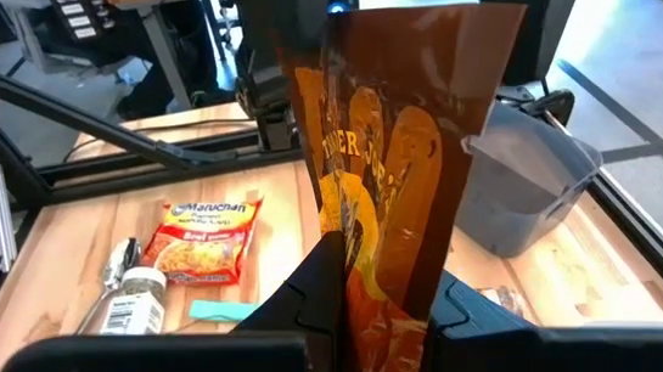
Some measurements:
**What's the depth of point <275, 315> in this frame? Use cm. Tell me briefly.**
It's about 6.3 centimeters away.

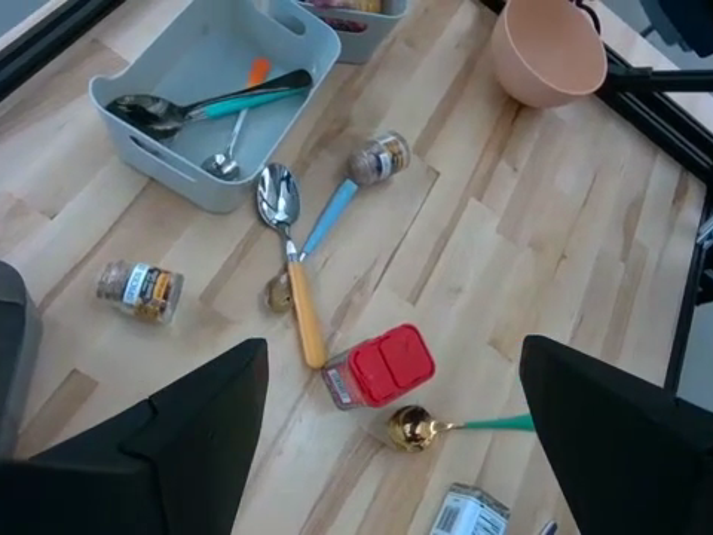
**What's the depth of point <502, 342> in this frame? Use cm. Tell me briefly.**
It's about 50.6 centimeters away.

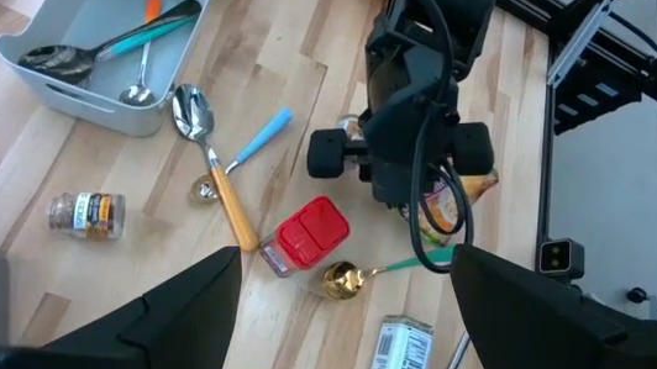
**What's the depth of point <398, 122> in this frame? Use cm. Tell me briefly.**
It's about 29.4 centimeters away.

